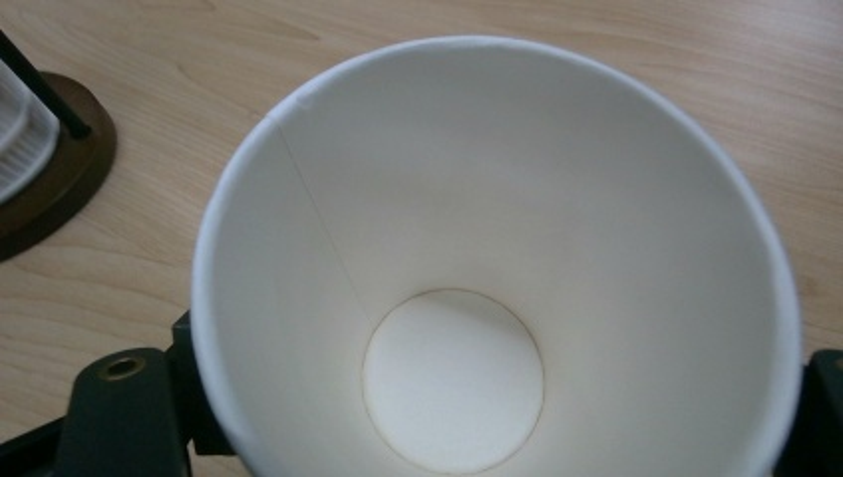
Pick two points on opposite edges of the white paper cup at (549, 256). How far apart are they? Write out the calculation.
True size ≈ 8.7 cm
Endpoints: (195, 256), (784, 256)
Apparent size = 784 − 195 = 589 px
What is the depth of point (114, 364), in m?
0.061
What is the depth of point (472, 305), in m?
0.138
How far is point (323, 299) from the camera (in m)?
0.096
